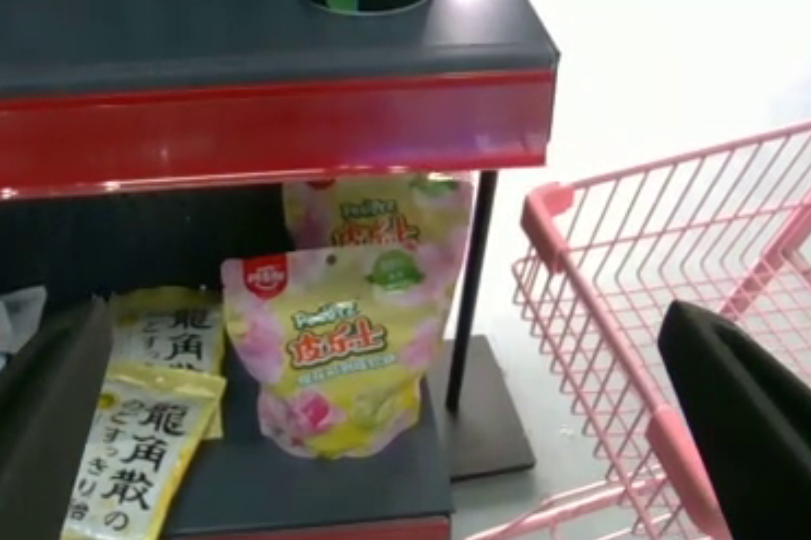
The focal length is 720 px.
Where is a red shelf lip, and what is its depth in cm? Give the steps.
Position in the image: (46, 147)
Opposite edges: (90, 95), (95, 193)
Size in the image = √((95 - 90)² + (193 - 95)²) = 98 px
Actual size ≈ 3.9 cm
Distance = focal length × actual size / size in the image = 720 × 3.9 / 98 = 28.7 cm
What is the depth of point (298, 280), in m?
0.549
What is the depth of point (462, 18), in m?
0.307
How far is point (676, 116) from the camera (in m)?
1.982
